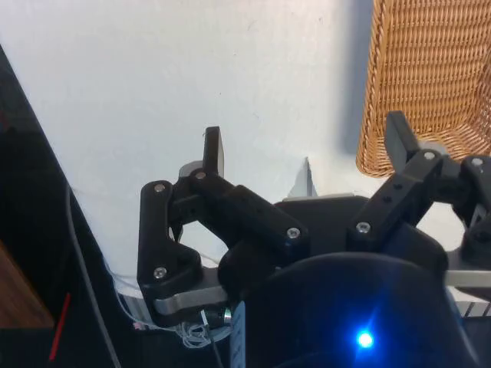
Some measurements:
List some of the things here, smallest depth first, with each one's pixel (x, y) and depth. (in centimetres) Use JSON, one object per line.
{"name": "brown wicker basket", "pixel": [430, 61], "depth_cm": 57.7}
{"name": "brown wooden board", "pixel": [20, 306], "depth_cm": 118.4}
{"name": "red stick", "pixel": [60, 324], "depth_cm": 131.3}

